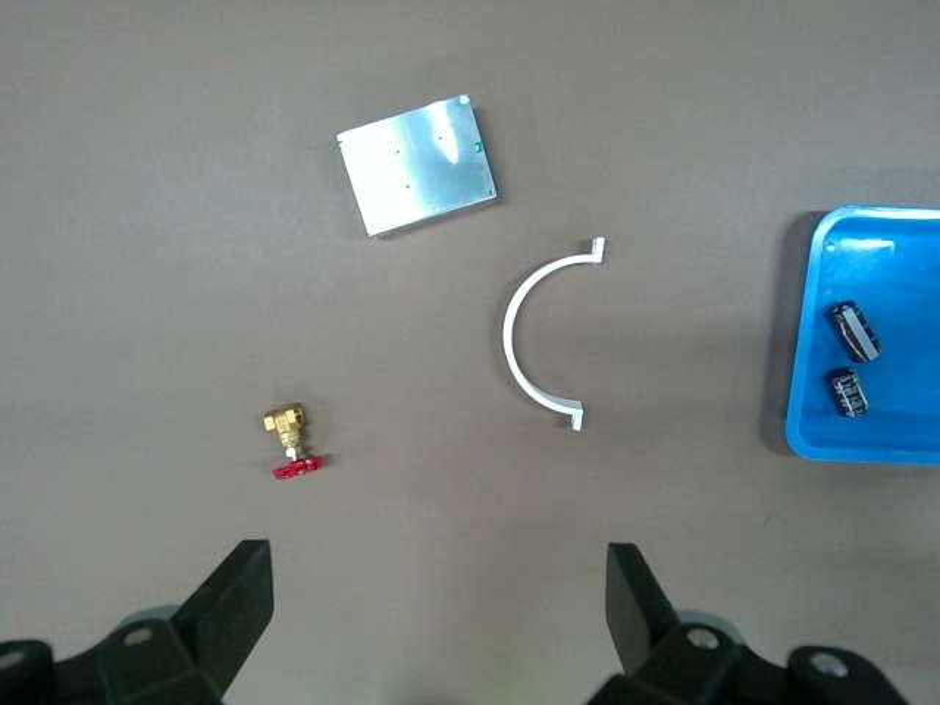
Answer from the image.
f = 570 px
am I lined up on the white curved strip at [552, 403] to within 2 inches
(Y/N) N
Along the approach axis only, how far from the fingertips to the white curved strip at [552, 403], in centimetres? 43.0 centimetres ahead.
